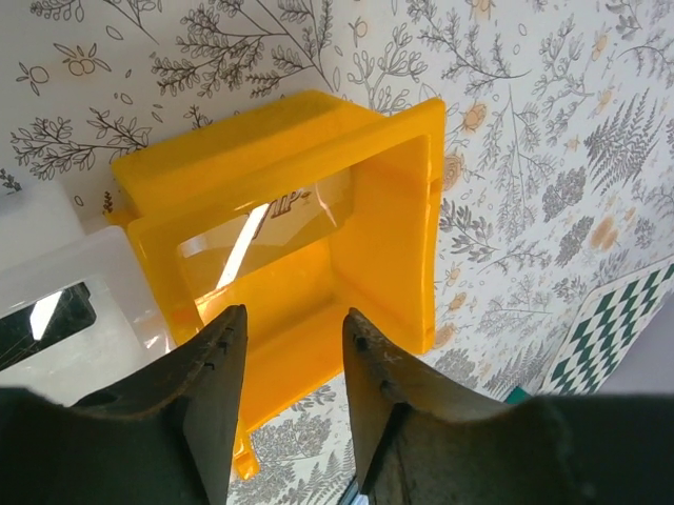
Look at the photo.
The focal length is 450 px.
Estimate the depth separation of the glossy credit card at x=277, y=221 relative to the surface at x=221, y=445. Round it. The gap is 11 cm.
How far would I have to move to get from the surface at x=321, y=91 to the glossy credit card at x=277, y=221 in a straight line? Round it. roughly 7 cm
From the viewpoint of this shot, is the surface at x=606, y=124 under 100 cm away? yes
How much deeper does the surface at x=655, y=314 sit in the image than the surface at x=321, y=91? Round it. The surface at x=655, y=314 is 67 cm farther back.
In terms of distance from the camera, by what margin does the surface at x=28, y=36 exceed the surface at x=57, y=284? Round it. Roughly 3 cm.
